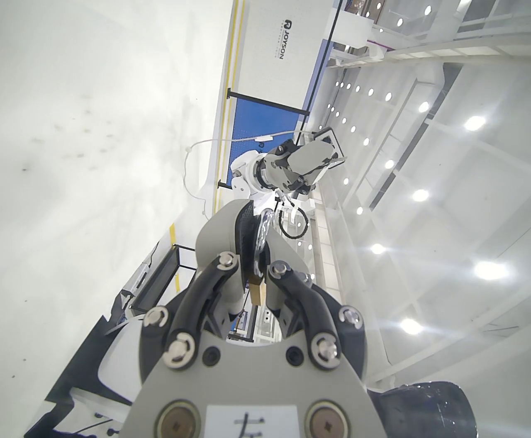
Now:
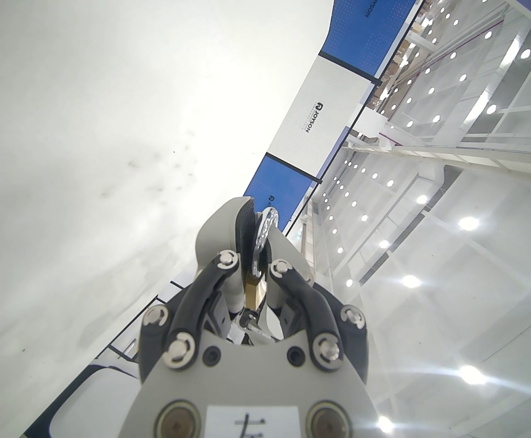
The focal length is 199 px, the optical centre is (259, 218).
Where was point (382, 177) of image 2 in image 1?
[379, 91]
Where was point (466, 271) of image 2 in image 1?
[476, 173]
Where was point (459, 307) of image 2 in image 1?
[470, 210]
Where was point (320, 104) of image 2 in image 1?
[288, 22]
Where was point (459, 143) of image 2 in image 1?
[456, 34]
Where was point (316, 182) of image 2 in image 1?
[303, 115]
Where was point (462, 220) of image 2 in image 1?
[467, 121]
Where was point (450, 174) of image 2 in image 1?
[450, 73]
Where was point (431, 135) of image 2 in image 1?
[424, 30]
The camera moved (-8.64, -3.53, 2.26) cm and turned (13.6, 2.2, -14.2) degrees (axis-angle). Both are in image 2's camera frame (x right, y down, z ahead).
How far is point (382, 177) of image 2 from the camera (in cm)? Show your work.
Same point in image 1: (379, 91)
Lens distortion: too large to triangulate
Depth by eye ≈ 803.9 cm
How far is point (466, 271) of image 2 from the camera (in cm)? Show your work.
Same point in image 1: (476, 173)
Lens distortion: too large to triangulate
Depth by eye ≈ 409.3 cm
